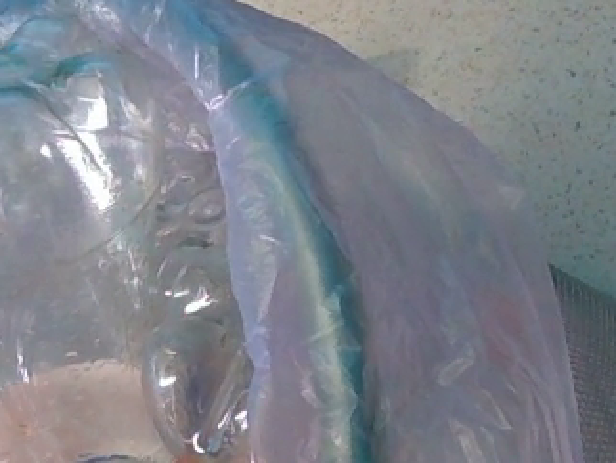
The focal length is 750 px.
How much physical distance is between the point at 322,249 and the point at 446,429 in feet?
0.101

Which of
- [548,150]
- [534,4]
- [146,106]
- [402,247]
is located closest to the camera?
[402,247]

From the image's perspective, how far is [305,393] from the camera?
3.83 inches

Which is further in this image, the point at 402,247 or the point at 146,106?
the point at 146,106

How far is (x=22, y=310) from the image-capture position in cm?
18.5

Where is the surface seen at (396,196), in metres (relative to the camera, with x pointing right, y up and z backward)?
(0.014, 0.006, -0.120)

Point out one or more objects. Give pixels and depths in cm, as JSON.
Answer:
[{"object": "bag", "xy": [398, 303], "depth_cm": 10.7}]

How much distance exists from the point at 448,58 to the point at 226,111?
0.371 meters

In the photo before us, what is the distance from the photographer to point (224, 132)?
0.121m

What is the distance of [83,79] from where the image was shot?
0.536 ft

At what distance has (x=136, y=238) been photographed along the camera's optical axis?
0.175 m

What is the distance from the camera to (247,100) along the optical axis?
0.122m

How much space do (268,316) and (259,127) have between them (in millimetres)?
30

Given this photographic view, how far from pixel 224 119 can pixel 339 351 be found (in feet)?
0.148

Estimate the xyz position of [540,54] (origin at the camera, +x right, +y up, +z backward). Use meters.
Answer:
(0.134, 0.102, -0.419)

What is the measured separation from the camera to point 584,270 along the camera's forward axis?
0.369 meters

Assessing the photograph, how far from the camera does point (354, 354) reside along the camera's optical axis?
3.81 inches

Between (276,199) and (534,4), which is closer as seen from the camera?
(276,199)
